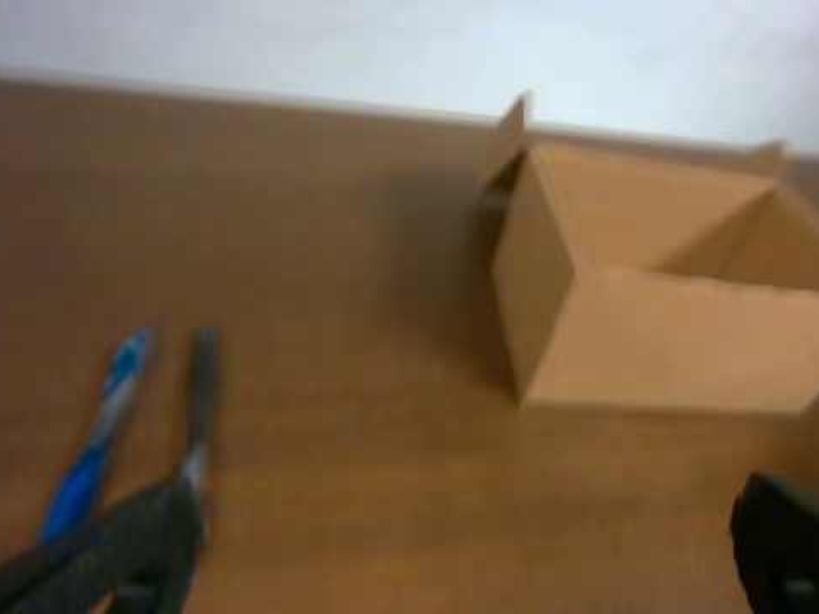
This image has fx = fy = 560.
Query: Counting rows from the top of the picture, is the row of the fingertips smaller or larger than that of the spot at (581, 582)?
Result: smaller
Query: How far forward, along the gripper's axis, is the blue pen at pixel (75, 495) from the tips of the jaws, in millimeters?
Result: 96 millimeters
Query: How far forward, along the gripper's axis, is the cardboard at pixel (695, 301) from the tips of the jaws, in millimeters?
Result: 184 millimeters
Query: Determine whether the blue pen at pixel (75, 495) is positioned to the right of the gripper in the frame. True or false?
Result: false
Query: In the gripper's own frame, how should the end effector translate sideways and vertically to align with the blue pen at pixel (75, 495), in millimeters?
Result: left by 161 millimeters, then down by 94 millimeters
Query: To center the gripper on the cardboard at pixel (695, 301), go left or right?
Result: right
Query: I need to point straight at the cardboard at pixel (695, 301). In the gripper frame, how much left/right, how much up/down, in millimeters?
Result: right by 113 millimeters, then down by 48 millimeters
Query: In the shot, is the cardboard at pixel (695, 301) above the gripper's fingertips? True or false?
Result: true
